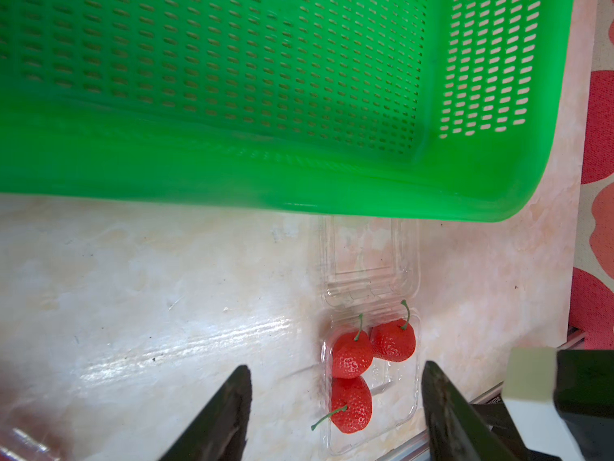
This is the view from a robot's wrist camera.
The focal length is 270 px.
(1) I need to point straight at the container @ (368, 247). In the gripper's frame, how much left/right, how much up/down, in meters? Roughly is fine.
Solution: right by 0.03 meters / down by 0.04 meters
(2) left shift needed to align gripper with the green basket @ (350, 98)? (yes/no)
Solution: no
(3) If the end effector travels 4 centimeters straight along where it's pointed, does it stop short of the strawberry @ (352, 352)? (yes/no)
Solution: yes
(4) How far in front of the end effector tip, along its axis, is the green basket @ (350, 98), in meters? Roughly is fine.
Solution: about 0.18 meters
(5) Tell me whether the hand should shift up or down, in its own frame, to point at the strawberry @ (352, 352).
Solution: down
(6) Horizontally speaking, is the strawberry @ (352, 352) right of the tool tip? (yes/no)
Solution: yes
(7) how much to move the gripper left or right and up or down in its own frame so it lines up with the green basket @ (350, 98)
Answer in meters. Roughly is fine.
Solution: right by 0.01 meters / up by 0.07 meters
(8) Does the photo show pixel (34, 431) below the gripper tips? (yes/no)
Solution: yes
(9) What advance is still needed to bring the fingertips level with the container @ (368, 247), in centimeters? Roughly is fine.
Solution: about 15 centimeters
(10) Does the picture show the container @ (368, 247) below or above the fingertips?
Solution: above
